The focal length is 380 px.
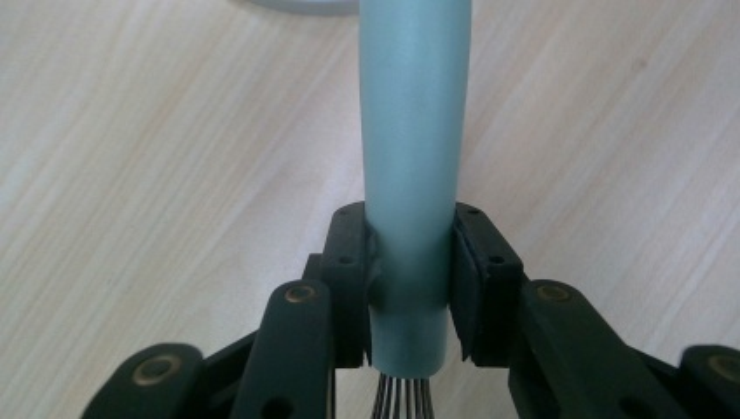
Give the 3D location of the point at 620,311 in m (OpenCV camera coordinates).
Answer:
(0.107, 0.044, 0.161)

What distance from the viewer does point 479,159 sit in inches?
6.56

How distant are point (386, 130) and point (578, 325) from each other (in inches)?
2.06

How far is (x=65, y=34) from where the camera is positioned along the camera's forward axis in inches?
7.26

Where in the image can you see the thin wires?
(400,398)

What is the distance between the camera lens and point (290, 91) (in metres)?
0.17

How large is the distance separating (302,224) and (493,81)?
0.11m

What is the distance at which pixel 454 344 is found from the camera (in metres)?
0.17

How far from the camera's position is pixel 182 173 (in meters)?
0.18

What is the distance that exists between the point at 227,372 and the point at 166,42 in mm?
173

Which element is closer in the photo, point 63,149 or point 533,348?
point 533,348

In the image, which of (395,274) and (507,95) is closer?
(395,274)

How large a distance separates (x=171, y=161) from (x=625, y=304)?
0.701ft

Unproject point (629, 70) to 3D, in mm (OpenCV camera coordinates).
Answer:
(111, -60, 161)

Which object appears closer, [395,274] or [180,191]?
[395,274]

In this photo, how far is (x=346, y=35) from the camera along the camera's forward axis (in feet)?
0.56

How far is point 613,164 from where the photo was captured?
0.530 feet

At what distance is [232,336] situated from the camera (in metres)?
0.18
